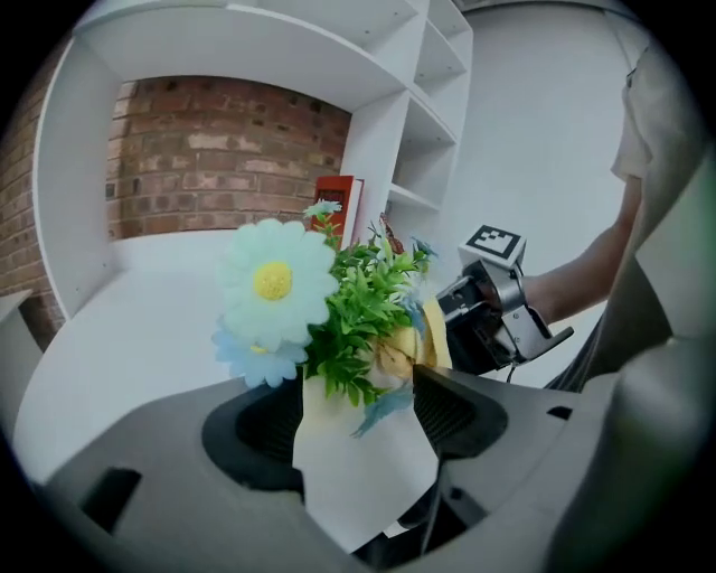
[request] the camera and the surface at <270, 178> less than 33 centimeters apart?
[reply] Nope.
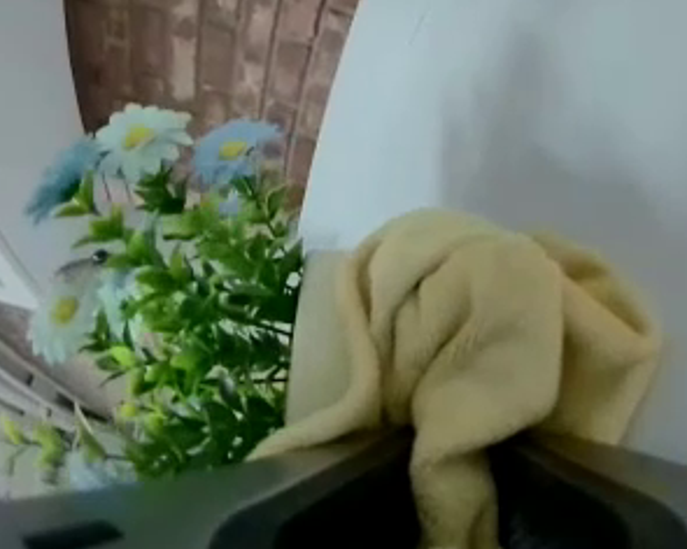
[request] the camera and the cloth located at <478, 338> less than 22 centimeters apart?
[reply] Yep.
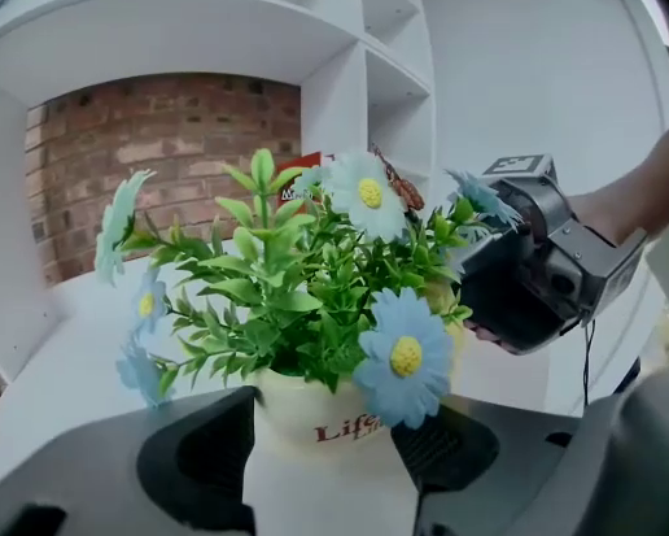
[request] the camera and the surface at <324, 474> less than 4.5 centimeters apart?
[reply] Nope.
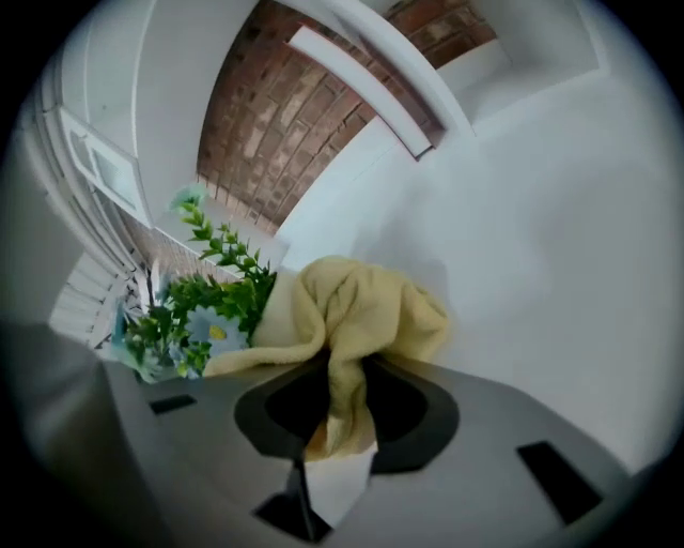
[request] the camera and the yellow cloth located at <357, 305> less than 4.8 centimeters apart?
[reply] Nope.
